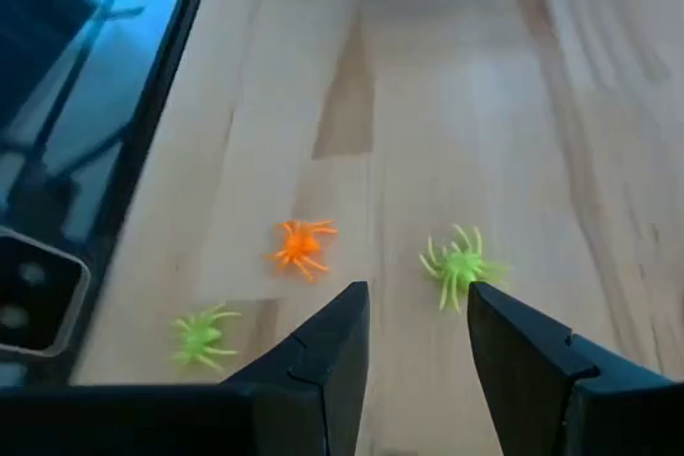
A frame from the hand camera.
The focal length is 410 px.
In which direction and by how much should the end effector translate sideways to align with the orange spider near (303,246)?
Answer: Roughly 1.8 inches left.
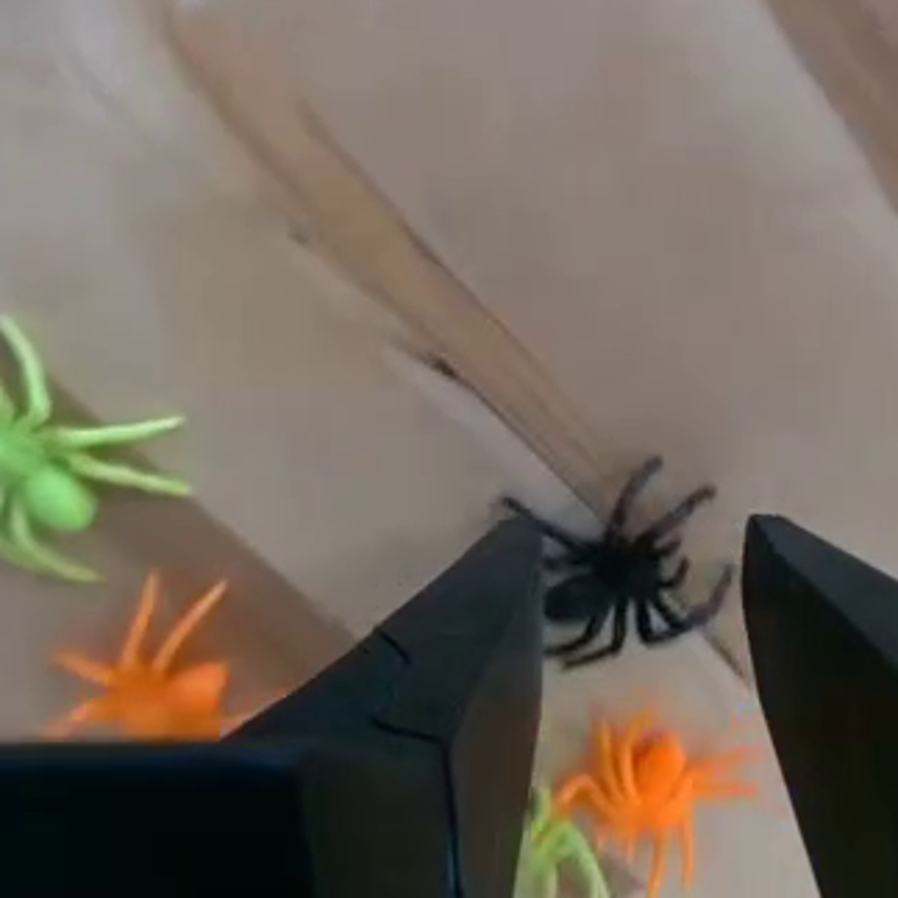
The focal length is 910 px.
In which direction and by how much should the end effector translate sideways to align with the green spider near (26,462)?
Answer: Roughly 3.0 inches left.
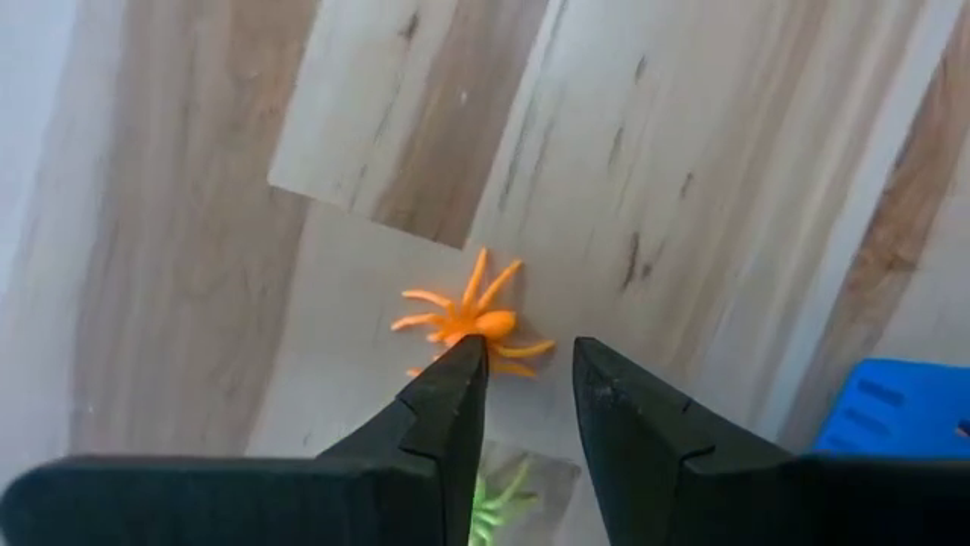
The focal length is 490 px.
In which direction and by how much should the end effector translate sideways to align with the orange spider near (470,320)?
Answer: Roughly 0.6 inches left.
